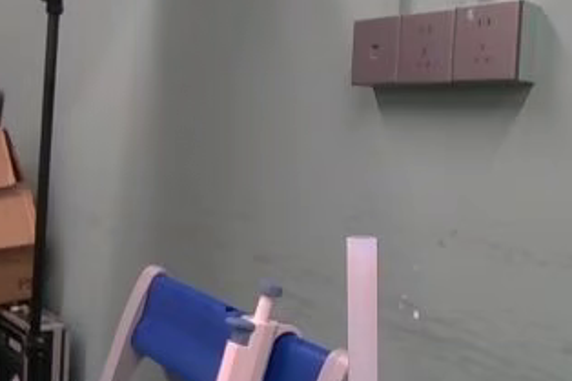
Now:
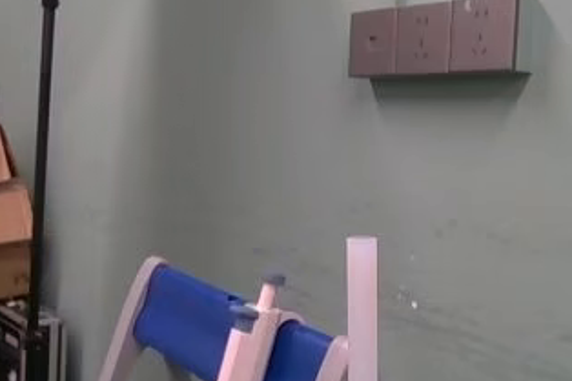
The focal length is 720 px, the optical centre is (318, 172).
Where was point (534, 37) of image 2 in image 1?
[537, 46]
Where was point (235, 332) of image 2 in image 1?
[232, 344]
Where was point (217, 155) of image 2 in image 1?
[220, 162]
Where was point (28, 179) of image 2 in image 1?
[32, 184]
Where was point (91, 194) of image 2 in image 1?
[96, 199]
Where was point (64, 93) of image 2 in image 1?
[69, 99]
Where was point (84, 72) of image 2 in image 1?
[89, 77]
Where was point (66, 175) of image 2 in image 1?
[71, 180]
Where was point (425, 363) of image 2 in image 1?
[426, 374]
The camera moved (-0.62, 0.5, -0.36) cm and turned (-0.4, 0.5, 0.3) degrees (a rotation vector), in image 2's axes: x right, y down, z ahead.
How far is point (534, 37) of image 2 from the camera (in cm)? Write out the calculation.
In image 1: (537, 46)
Lens distortion: small
Without the rotation = (537, 46) rotated by (0.4, -0.5, -0.3) degrees = (530, 40)
Parallax in x = 530 − 534 = -4 px, too small to triangulate
Depth by eye ≈ 77.7 cm
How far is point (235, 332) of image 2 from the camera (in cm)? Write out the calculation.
In image 1: (232, 344)
Lens distortion: small
Without the rotation = (232, 344) rotated by (0.4, -0.5, -0.3) degrees = (227, 339)
Parallax in x = 227 − 235 = -8 px, too small to triangulate
Depth by eye ≈ 49.3 cm
